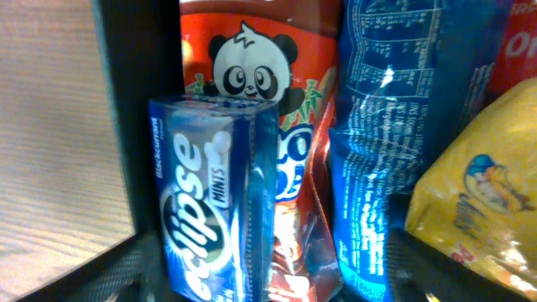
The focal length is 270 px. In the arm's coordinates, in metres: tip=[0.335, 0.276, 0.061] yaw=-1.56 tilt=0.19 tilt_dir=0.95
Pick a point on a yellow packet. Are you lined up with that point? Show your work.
Yellow packet: pixel (472, 217)
Going straight down, the gripper lands at: (265, 249)
Offset right in the picture ≈ 0.054 m
Offset up in the picture ≈ 0.026 m
Picture right, in the arm's axes = (cos(yaw), sin(yaw)) = (cos(-1.56), sin(-1.56)) = (0.011, -1.000)
Picture up, in the arm's axes = (-sin(yaw), cos(yaw)) = (1.000, 0.011)
Move = offset right × picture right + offset up × picture up = 0.054 × (0.011, -1.000) + 0.026 × (1.000, 0.011) = (0.027, -0.054) m
Goal = tip + move = (0.335, 0.276) + (0.027, -0.054) = (0.362, 0.222) m
Distance to move = √(0.027² + (-0.054)²) = 0.060 m
Lined up (within 0.02 m)? 0.060 ≥ 0.02, so no
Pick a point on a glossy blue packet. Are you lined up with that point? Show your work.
Glossy blue packet: pixel (215, 131)
Going straight down, the gripper lands at: (265, 249)
Offset right in the picture ≈ -0.011 m
Offset up in the picture ≈ 0.046 m
Picture right, in the arm's axes = (cos(yaw), sin(yaw)) = (cos(-1.56), sin(-1.56)) = (0.011, -1.000)
Picture up, in the arm's axes = (-sin(yaw), cos(yaw)) = (1.000, 0.011)
Move = offset right × picture right + offset up × picture up = -0.011 × (0.011, -1.000) + 0.046 × (1.000, 0.011) = (0.046, 0.012) m
Goal = tip + move = (0.335, 0.276) + (0.046, 0.012) = (0.381, 0.288) m
Distance to move = √(0.046² + 0.012²) = 0.048 m
Lined up (within 0.02 m)? 0.048 ≥ 0.02, so no
